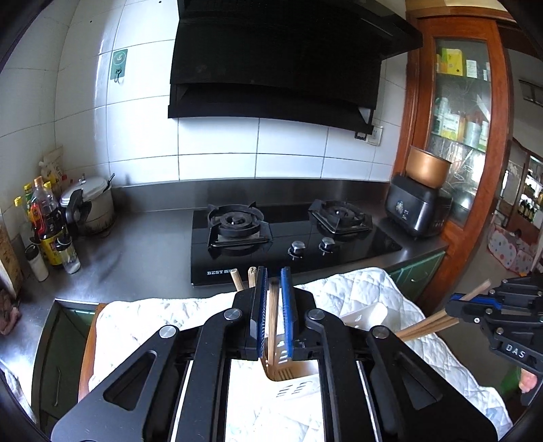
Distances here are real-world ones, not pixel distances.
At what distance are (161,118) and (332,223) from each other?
78.0 centimetres

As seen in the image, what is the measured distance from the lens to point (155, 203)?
30.77 inches

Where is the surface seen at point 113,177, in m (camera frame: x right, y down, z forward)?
(-0.648, -0.172, 0.650)

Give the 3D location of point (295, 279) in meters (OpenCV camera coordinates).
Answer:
(0.058, 0.157, 0.539)

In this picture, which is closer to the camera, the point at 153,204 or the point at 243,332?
the point at 243,332

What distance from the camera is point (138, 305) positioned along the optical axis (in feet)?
1.181

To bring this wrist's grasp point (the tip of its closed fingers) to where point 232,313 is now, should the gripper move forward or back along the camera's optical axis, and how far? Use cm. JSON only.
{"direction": "back", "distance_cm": 5.5}

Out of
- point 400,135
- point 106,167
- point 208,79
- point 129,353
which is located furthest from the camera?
point 400,135

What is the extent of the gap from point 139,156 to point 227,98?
42.3cm

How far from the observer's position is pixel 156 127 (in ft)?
2.200

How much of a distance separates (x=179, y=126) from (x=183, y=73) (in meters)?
0.220

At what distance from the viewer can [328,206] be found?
2.831ft

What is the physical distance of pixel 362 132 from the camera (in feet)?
2.864

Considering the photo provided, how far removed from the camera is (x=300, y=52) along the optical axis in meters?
0.599

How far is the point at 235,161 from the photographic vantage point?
0.844 m

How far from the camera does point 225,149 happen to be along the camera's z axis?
2.644 feet

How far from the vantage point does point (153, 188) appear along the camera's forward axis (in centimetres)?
75.3

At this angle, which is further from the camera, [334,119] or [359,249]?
[334,119]

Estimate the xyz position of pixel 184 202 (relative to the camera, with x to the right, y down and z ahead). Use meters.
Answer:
(-0.379, -0.076, 0.825)

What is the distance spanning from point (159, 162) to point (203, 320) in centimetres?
65.7

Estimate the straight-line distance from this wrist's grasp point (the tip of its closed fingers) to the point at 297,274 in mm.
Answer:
445

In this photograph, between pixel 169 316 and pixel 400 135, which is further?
pixel 400 135

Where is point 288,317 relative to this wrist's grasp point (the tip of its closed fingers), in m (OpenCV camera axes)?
(0.006, 0.003, -0.054)

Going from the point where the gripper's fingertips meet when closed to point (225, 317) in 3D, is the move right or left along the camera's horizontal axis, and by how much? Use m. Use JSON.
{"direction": "left", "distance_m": 0.018}

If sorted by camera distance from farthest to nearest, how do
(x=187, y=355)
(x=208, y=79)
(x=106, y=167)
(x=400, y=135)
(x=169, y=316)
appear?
(x=400, y=135), (x=106, y=167), (x=208, y=79), (x=169, y=316), (x=187, y=355)

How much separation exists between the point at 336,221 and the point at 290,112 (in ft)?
1.493

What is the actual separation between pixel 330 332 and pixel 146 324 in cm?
41.6
